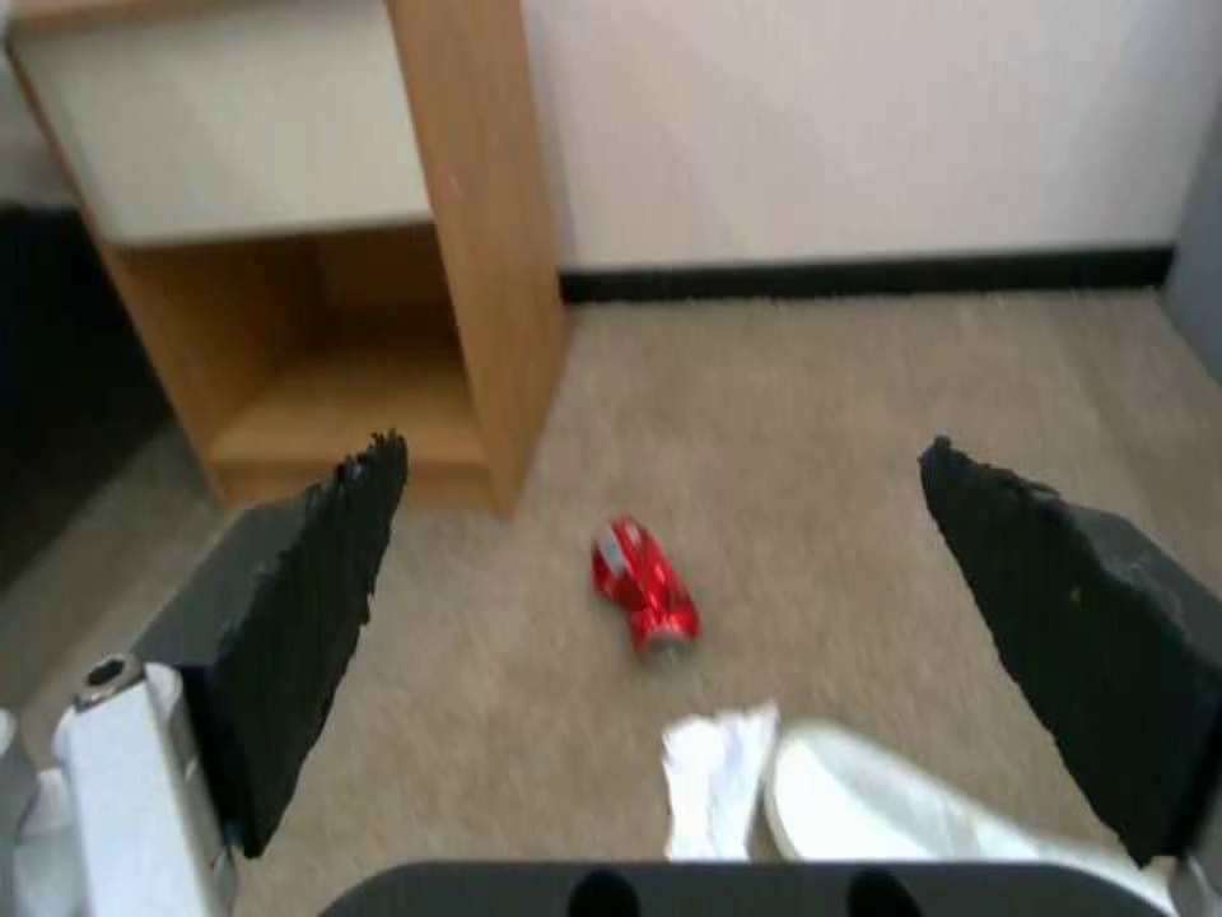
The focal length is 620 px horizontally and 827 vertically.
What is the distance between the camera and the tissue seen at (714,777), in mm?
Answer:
488 millimetres
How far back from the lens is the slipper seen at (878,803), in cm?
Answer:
43.6 centimetres
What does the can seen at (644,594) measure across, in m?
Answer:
0.060 metres
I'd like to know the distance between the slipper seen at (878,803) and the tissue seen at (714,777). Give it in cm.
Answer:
12.0 centimetres
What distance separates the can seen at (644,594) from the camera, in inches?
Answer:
22.7 inches
